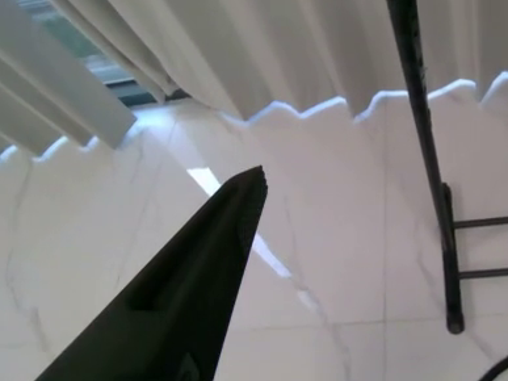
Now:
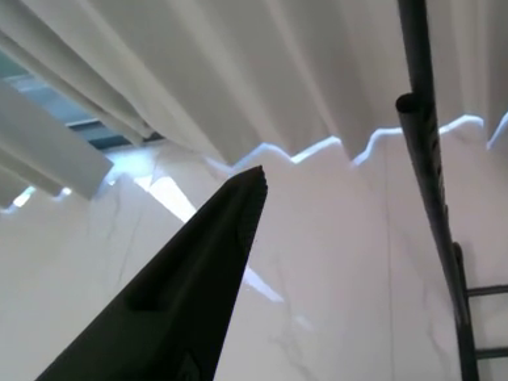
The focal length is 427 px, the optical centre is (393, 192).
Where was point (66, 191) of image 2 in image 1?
[94, 140]
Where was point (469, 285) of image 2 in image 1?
[456, 219]
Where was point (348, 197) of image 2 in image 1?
[350, 148]
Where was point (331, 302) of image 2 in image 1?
[332, 235]
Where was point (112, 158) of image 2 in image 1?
[137, 113]
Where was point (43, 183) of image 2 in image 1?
[74, 132]
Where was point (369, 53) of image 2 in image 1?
[373, 14]
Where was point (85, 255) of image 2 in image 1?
[111, 196]
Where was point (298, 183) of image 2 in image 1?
[305, 137]
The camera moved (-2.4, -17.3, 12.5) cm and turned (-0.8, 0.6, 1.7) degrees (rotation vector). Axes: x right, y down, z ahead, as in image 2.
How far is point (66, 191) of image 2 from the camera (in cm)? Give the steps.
Same point in image 1: (94, 140)
Lens distortion: too large to triangulate
Depth ≈ 145.4 cm
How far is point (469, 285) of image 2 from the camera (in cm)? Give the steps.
Same point in image 1: (456, 219)
Lens distortion: small
With the camera's turn undone = (456, 219) rotated by (0.8, -0.6, -1.7) degrees = (452, 211)
Shift in y = 211 − 285 = -74 px
Pixels from centre = 211 − 192 = 19 px
Depth = (focal length × move down − pixels from centre × move ahead) / shift = (427 × (-17.3) − 19 × 12.5) / (-74) = (-7387.1 − 237.5) / (-74) = -7624.6 / (-74) = 103.0 cm
